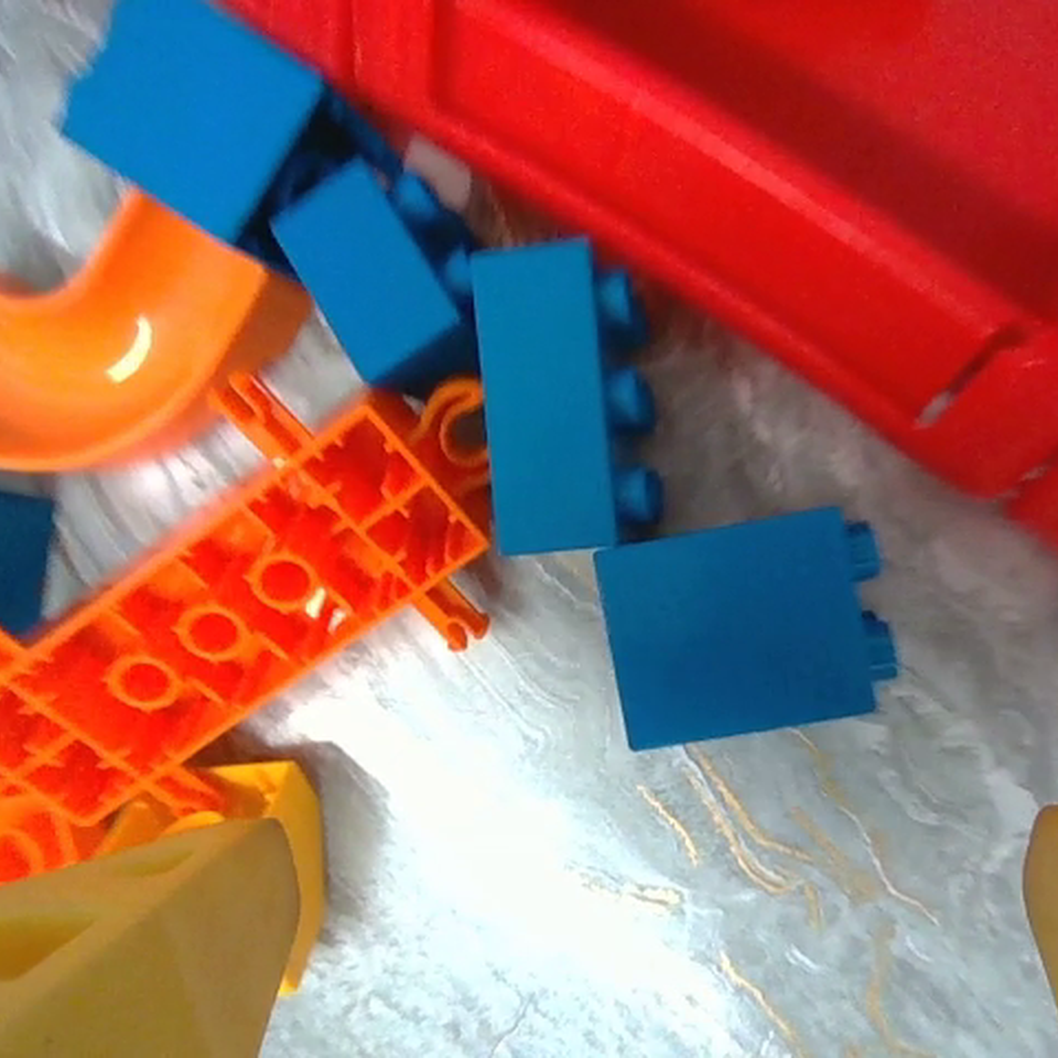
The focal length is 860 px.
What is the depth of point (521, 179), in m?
0.13
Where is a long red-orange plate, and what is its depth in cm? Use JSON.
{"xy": [210, 640], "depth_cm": 14.9}
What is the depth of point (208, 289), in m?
0.16
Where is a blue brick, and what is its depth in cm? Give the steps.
Location: (739, 629)
Endpoints: (611, 652), (863, 608)
Span in the image = sqrt((863 - 611)^2 + (652 - 608)^2) = 256 px
Real span ≈ 3.9 cm
Depth = focal length * real span / span in the image = 860 * 3.9 / 256 = 13.1 cm
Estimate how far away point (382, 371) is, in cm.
13.7
